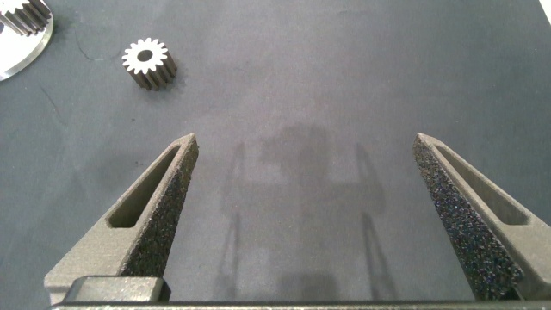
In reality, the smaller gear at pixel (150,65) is 3.9 cm wide.
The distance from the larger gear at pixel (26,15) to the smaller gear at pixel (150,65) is 15.5 cm.
